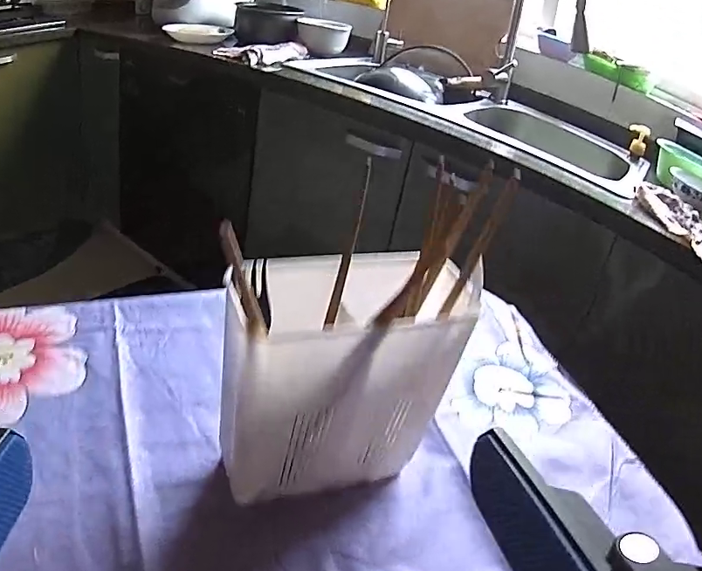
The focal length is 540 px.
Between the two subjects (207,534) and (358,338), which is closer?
(358,338)

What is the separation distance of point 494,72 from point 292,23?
57.3cm

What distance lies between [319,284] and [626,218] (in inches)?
26.29

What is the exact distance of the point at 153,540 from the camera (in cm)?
30.4

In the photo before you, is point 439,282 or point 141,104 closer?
point 439,282

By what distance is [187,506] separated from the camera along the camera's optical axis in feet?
1.092

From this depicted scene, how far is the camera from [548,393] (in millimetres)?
515

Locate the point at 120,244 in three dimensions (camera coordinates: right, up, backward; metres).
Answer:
(-0.868, 0.157, -1.896)

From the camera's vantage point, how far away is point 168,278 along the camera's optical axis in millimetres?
1758

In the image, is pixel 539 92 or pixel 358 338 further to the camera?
pixel 539 92

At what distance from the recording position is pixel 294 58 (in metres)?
1.250

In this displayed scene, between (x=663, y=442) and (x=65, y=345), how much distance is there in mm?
978

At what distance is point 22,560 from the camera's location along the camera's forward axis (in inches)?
10.29

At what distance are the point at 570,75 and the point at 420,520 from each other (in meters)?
1.281

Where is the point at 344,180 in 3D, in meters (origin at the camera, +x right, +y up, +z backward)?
(-0.011, 0.222, -1.126)

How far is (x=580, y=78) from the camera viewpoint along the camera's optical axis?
1.263 m

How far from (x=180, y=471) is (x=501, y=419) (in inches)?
11.29

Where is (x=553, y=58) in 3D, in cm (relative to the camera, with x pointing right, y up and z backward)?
(56.6, 59.5, -128.6)

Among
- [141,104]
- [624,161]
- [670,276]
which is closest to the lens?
[670,276]

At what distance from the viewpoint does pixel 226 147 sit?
4.318 ft

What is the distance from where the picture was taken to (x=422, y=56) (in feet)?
4.588

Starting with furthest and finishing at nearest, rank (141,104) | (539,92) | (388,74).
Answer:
(141,104) → (539,92) → (388,74)

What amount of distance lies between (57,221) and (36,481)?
1.842 metres
